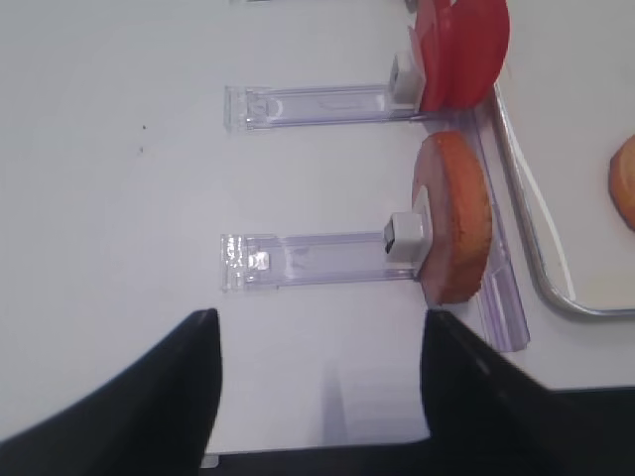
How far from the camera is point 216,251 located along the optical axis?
325 mm

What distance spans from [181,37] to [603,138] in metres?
0.345

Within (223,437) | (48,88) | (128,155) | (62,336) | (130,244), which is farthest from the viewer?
(48,88)

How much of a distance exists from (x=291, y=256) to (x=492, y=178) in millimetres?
155

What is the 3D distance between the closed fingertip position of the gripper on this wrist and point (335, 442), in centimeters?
18.3

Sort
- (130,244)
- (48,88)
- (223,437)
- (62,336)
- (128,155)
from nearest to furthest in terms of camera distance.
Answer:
(223,437), (62,336), (130,244), (128,155), (48,88)

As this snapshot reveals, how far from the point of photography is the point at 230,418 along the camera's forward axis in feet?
0.917

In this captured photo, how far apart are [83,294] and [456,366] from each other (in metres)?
0.282

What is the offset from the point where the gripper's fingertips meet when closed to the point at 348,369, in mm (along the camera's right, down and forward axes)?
(17, 64, 171)

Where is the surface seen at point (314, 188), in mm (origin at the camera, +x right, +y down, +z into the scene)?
(-3, -19, 347)

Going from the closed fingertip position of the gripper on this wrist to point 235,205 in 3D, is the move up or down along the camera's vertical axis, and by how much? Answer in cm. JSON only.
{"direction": "up", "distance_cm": 3.5}

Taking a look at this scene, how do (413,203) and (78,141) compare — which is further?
(78,141)

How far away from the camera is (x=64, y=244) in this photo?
32.8 centimetres

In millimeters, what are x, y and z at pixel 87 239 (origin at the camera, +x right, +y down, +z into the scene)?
(-155, 16, 330)

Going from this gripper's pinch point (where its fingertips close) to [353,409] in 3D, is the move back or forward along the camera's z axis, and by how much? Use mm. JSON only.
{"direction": "forward", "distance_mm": 161}

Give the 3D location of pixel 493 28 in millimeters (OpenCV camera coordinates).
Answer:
(111, -119, 311)

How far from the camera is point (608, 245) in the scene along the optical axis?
0.329 metres

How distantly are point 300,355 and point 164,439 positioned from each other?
0.719ft

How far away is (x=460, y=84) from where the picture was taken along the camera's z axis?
1.074 ft

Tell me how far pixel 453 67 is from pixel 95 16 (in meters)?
0.308

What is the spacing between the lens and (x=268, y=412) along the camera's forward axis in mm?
281

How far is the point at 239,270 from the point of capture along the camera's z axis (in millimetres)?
319

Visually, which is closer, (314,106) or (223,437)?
(223,437)

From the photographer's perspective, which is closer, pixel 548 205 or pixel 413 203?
pixel 413 203

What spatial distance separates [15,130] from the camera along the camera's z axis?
1.214 ft

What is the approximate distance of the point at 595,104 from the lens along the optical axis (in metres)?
0.379

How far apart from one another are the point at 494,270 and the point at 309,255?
12.1 cm
